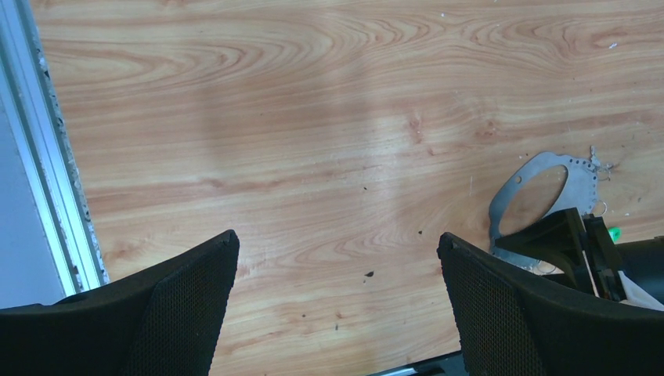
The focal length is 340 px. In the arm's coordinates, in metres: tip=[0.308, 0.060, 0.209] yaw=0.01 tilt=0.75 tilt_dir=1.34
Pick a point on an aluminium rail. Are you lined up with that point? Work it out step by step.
Aluminium rail: pixel (47, 157)
Going straight down, the gripper lands at: (297, 180)
Error right in the image ~ -0.226 m
Error up in the image ~ 0.022 m
Image right, in the arm's axes = (cos(yaw), sin(yaw)) = (cos(0.01), sin(0.01)) = (1.000, 0.010)
Image up, in the arm's axes = (-sin(yaw), cos(yaw)) = (-0.010, 1.000)
Move = error right * image right + error up * image up = -0.226 * (1.000, 0.010) + 0.022 * (-0.010, 1.000) = (-0.226, 0.020) m
Target = tip + move = (0.308, 0.060) + (-0.226, 0.020) = (0.082, 0.080) m
Length of the move = sqrt((-0.226)**2 + 0.020**2) = 0.227 m
Lined up (within 0.02 m)? 0.227 >= 0.02, so no
